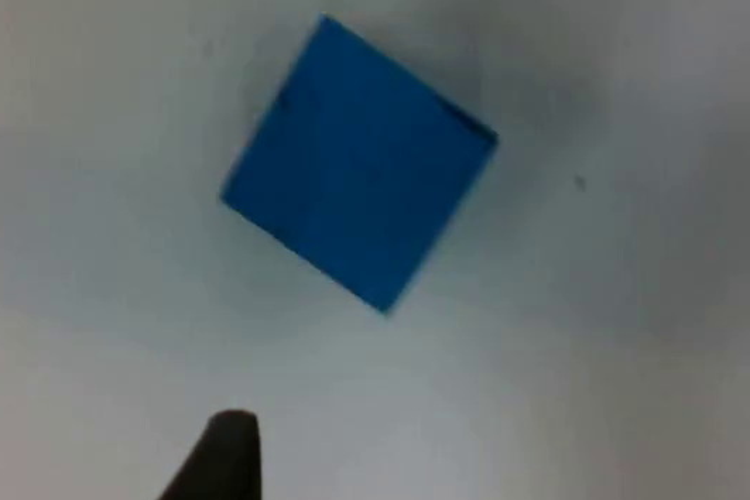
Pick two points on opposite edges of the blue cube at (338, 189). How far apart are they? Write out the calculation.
Actual size ≈ 5.3 cm
Edges: (295, 252), (416, 77)
Size in pixels = √((416 - 295)² + (252 - 77)²) = 213 px
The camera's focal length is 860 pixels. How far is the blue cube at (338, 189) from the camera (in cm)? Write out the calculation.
Distance from the camera = focal length × actual size / size in pixels = 860 × 5.3 / 213 = 21.4 cm
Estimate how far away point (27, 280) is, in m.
0.270
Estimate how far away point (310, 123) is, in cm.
21.2
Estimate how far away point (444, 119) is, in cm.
20.7
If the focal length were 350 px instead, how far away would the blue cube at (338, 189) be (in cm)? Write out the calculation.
Distance from the camera = focal length × actual size / size in pixels = 350 × 5.3 / 213 = 8.7 cm
